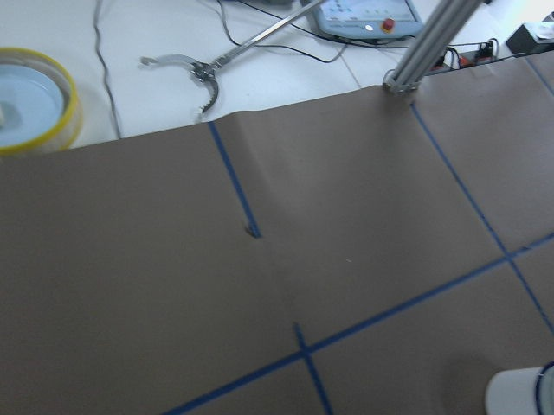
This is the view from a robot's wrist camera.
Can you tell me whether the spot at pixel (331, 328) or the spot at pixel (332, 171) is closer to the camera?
spot at pixel (331, 328)
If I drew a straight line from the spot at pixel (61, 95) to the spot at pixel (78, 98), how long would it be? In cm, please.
2.9
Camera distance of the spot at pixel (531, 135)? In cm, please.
81.9
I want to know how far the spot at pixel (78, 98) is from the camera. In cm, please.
69.3
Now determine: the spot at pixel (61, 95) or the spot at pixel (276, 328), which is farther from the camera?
spot at pixel (61, 95)
